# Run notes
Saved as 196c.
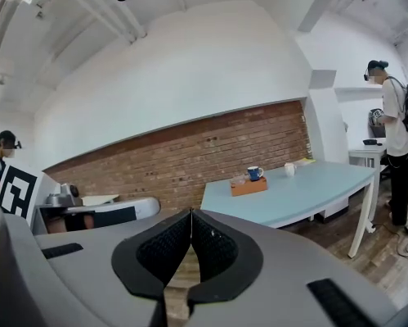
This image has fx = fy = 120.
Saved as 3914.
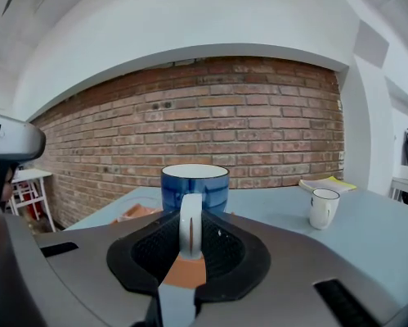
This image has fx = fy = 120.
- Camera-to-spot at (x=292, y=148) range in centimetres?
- 55.9 centimetres
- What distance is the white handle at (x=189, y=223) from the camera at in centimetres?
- 9.8 centimetres
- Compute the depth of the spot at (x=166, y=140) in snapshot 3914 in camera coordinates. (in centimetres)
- 59.7 centimetres
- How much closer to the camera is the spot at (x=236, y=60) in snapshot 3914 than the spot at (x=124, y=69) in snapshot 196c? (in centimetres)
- 58.1 centimetres
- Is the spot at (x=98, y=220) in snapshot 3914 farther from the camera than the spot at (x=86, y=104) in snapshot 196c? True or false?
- False
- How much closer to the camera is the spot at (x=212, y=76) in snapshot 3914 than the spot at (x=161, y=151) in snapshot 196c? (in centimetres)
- 76.6 centimetres
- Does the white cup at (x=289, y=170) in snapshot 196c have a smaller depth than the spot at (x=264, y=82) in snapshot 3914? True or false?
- False
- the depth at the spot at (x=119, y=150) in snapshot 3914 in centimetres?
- 62.5 centimetres
